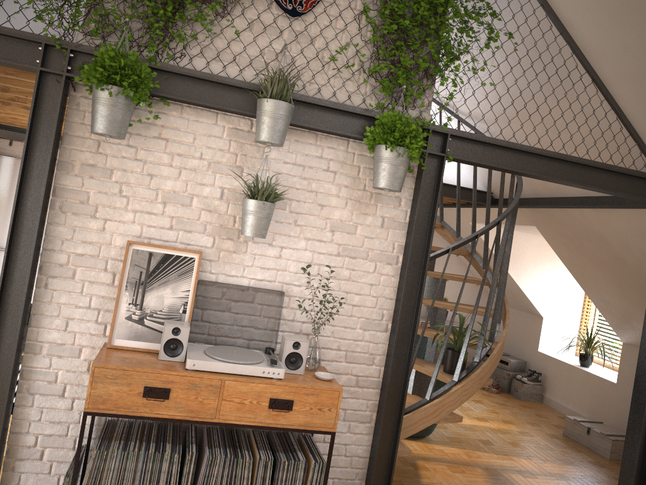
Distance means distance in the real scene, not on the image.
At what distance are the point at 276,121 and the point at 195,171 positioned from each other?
22.4 inches

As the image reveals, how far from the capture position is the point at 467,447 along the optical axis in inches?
205

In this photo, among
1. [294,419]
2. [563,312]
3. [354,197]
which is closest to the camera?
[294,419]

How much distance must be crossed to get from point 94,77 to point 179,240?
3.19ft

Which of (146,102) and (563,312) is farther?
(563,312)

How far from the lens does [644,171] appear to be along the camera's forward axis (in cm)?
407

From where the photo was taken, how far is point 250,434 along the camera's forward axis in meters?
3.23

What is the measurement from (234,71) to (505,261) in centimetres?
250

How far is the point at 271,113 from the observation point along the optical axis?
303cm

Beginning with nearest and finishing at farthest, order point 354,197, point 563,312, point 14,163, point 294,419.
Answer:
point 294,419 < point 354,197 < point 14,163 < point 563,312

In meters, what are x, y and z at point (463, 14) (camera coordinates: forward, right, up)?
(3.42, 0.86, 1.25)

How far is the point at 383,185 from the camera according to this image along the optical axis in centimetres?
322

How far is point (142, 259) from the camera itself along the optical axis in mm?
3099

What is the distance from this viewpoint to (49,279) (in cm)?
304

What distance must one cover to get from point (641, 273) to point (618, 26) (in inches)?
101

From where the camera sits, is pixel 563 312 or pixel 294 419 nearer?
pixel 294 419

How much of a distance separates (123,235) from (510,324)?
22.3 ft

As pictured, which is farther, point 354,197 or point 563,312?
point 563,312

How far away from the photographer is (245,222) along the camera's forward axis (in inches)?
120

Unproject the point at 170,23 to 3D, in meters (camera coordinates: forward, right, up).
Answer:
(3.10, -0.85, 1.08)

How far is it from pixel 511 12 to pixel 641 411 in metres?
2.95

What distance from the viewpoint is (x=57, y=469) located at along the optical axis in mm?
3066

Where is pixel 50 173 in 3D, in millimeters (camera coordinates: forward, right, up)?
(2976, -1453, 241)
